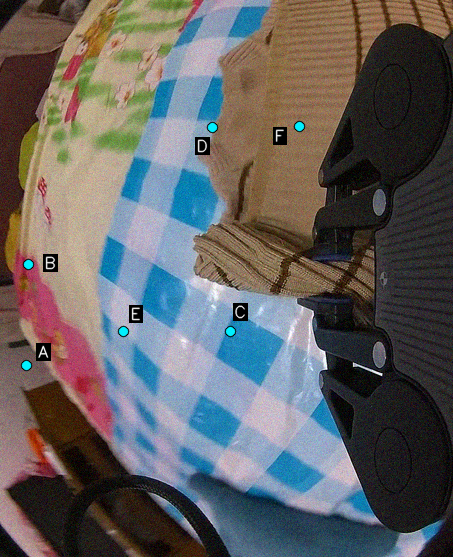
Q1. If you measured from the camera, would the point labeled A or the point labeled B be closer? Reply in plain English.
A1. The point labeled B is nearer.

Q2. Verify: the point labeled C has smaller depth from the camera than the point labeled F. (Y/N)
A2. N

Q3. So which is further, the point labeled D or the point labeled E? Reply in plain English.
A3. Probably the point labeled E.

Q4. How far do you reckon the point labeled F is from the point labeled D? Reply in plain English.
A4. The distance is about 4.0 in.

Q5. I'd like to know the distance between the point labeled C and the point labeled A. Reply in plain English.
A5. Around 84.3 in.

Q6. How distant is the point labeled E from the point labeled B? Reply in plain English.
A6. Best guess: 28.0 in.

